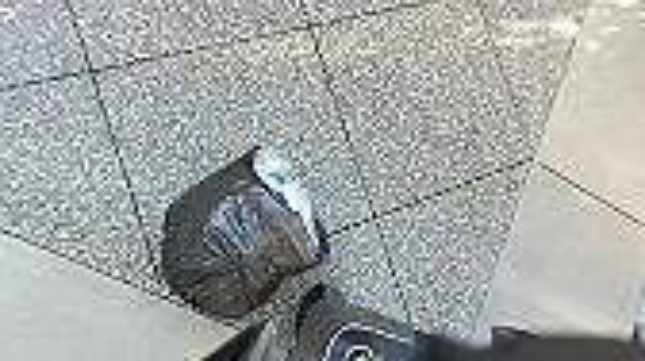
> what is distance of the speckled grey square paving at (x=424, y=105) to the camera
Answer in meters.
About 1.058 m
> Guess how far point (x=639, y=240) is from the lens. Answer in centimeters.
About 118.5 cm
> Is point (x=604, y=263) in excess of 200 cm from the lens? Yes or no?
No
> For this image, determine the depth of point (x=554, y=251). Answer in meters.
About 1.095 m
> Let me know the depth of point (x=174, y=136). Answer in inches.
About 33.4 in
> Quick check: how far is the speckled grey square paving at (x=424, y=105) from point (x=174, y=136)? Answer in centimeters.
About 71.2 cm
